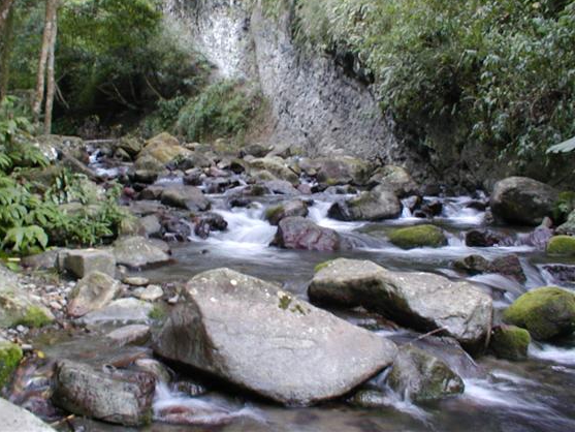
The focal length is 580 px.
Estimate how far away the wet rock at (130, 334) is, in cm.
394.3
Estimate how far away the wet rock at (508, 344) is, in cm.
401.6
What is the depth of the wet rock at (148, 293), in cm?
484.4
